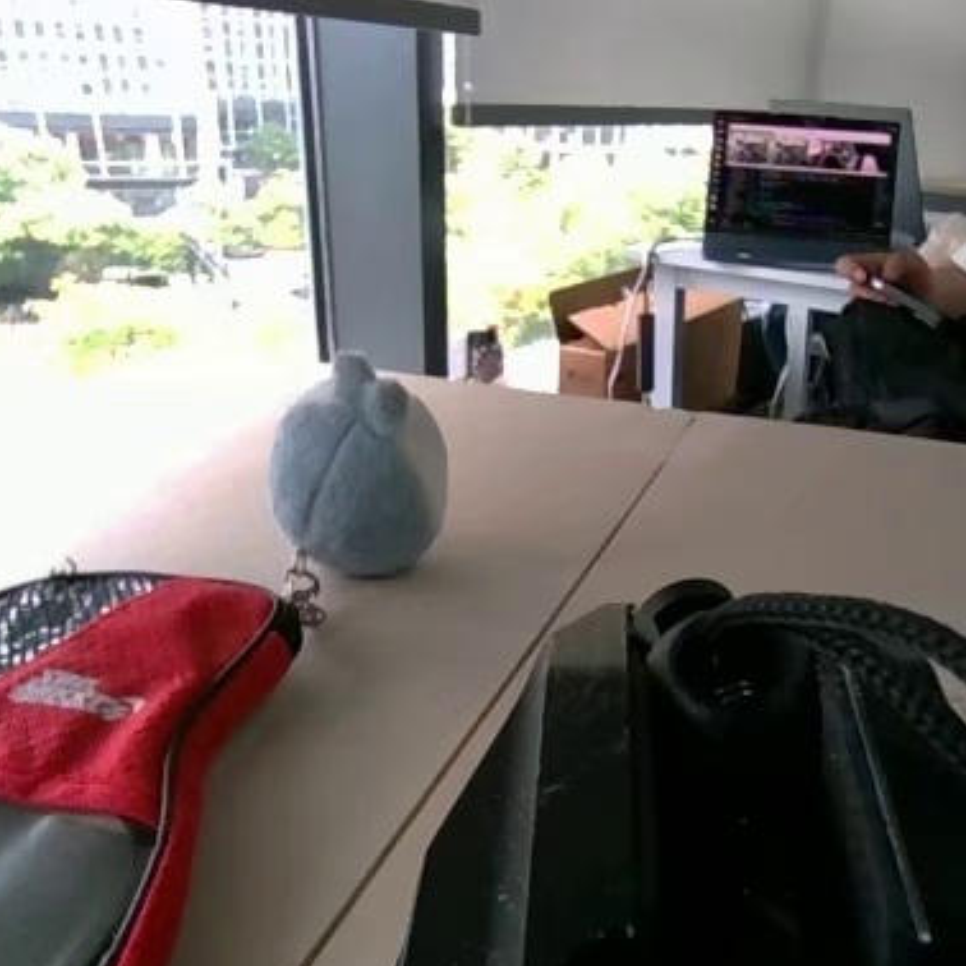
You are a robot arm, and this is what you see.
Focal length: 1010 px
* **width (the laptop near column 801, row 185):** 22cm
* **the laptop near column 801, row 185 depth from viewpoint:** 114cm
